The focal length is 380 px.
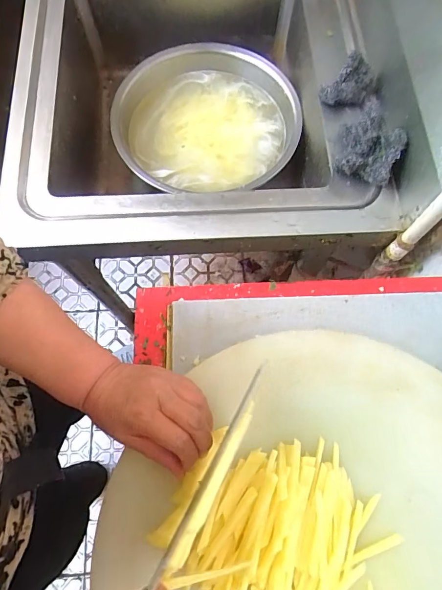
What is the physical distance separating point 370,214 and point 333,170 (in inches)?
3.55

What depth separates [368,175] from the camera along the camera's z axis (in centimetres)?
54.6

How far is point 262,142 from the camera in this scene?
0.757 metres

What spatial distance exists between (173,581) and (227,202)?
0.433 meters

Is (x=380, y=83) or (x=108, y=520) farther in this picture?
(x=380, y=83)

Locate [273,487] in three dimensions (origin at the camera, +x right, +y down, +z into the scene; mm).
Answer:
(46, 170, 339)

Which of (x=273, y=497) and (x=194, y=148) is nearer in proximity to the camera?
(x=273, y=497)

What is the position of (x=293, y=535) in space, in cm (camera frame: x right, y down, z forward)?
(6.2, 20.6, 32.9)

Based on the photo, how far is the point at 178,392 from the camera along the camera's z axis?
1.138ft

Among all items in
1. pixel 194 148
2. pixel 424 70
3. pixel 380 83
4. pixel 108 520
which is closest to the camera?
pixel 108 520

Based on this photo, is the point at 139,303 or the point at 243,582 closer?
the point at 243,582

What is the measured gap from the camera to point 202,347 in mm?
431

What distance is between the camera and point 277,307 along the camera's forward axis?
17.46 inches

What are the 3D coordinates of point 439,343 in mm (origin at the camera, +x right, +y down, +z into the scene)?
(246, 54, 433)

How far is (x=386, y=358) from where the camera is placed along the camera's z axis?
40.3cm

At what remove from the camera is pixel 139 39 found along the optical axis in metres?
0.886

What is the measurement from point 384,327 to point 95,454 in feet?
3.295

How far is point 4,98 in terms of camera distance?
1472mm

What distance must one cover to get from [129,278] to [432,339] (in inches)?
41.38

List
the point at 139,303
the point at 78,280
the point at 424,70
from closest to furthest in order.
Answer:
the point at 139,303 < the point at 424,70 < the point at 78,280

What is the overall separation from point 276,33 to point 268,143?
0.257 m

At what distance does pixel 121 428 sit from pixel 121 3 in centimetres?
77.6

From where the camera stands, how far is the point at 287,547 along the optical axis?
323 millimetres
